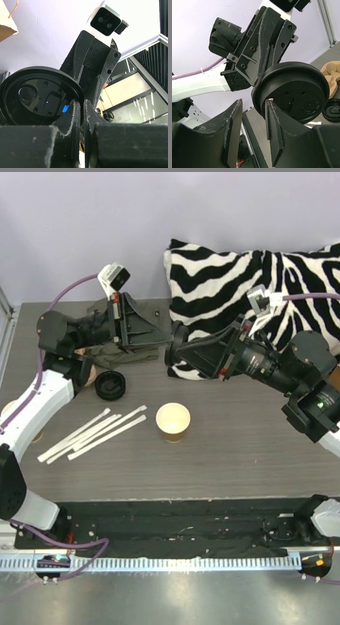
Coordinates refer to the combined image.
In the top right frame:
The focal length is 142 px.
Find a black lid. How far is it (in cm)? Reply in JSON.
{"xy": [296, 90], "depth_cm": 14.1}
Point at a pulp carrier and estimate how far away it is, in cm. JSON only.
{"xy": [334, 74], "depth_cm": 64.4}
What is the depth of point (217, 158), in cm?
6.4
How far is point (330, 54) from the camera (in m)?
0.783
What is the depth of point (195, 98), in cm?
78.7
